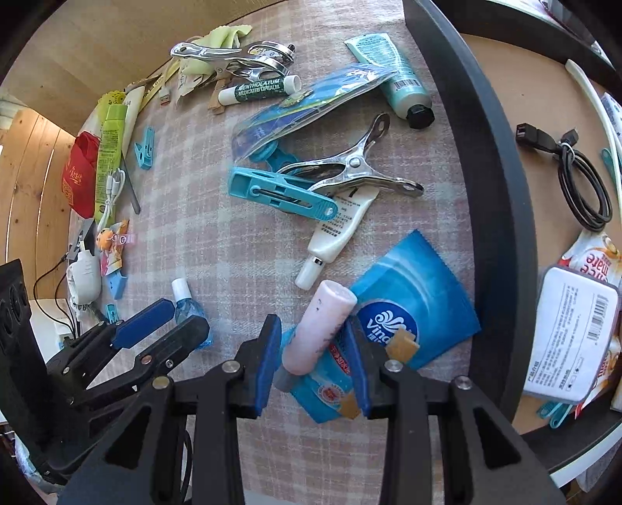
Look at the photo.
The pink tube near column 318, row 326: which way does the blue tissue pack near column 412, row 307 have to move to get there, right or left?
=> Left.
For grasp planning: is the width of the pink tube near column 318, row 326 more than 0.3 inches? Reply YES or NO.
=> YES.
